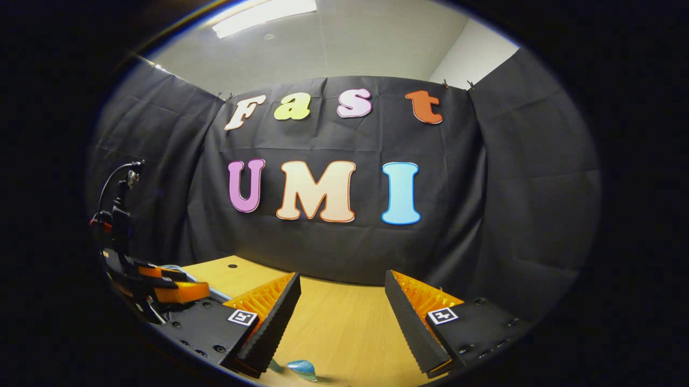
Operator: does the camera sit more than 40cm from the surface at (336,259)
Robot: Yes
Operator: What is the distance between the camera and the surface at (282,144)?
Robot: 84.7cm
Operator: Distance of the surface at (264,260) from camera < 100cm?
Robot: Yes
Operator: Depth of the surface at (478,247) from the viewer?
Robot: 67.6cm
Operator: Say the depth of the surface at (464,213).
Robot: 70.5cm
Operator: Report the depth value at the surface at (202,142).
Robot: 94.5cm
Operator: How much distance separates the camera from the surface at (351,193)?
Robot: 78.5cm
